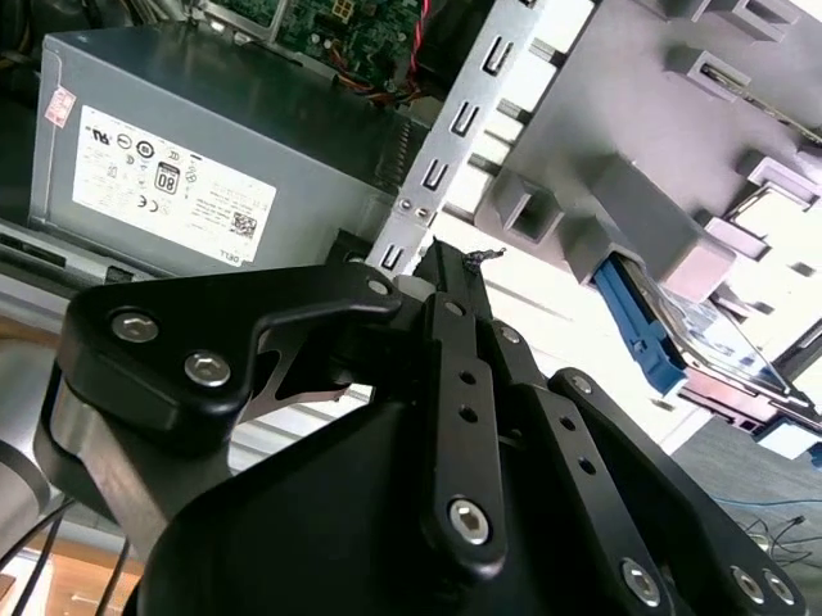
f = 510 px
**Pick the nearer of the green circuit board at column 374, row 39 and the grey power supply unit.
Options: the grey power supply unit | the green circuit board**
the grey power supply unit

